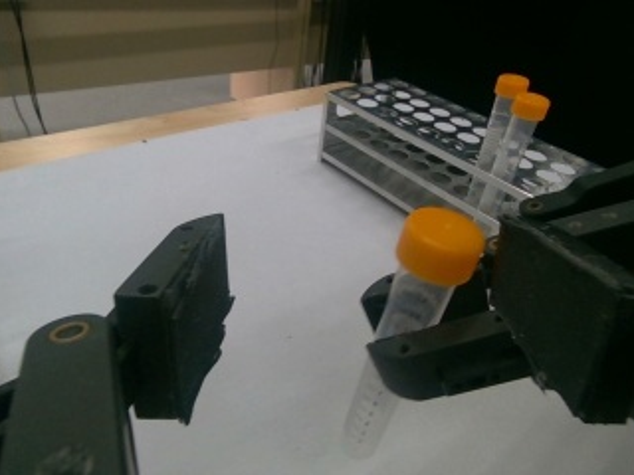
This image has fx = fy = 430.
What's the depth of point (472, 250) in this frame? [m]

~0.106 metres.

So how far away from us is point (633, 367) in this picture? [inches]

~2.7 inches.

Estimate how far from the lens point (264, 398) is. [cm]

~22.6 centimetres.

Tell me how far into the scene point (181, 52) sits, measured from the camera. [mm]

~1510 millimetres.

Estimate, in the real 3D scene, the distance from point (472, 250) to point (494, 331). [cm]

~2.4 centimetres.

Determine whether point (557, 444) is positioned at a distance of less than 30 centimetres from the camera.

Yes.

